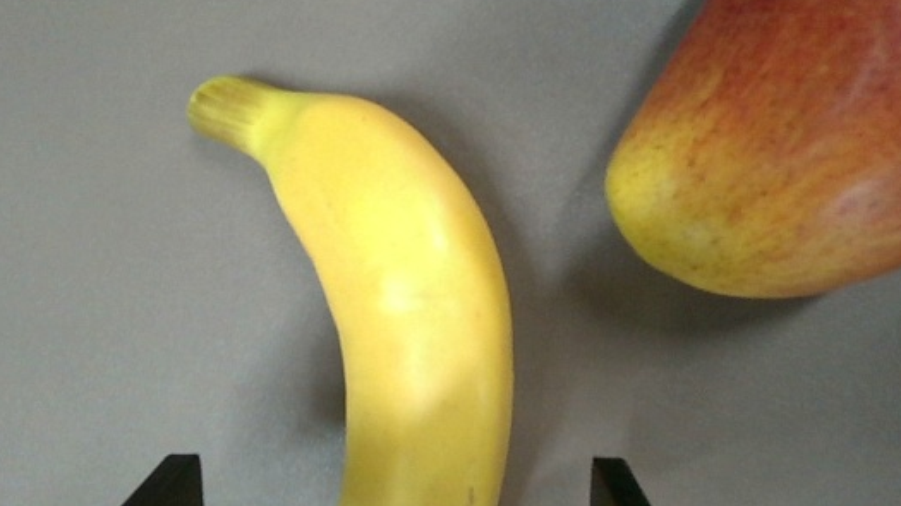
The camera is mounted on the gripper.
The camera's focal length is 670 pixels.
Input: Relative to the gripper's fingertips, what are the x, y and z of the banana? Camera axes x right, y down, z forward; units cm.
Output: (0.4, -3.9, -3.1)
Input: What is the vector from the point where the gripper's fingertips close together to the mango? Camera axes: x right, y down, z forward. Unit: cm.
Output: (6.9, -8.7, -6.2)
